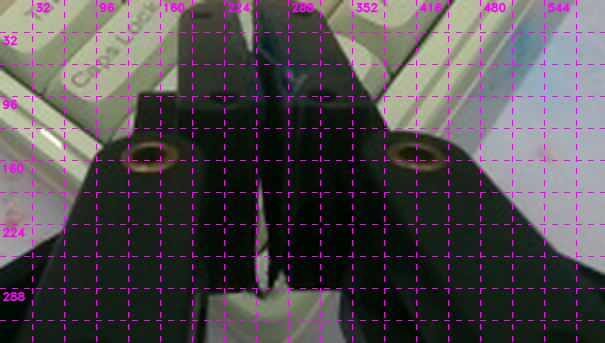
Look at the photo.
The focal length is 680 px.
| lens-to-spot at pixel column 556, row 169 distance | 15.6 cm |
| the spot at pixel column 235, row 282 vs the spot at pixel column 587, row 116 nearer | the spot at pixel column 235, row 282 |
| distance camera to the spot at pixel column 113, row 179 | 6.5 cm |
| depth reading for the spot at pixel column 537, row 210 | 15.2 cm |
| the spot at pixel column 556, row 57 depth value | 16.7 cm |
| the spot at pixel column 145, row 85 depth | 13.3 cm |
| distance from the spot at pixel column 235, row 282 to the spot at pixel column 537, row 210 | 9.0 cm |
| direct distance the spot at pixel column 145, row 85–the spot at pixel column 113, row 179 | 7.1 cm |
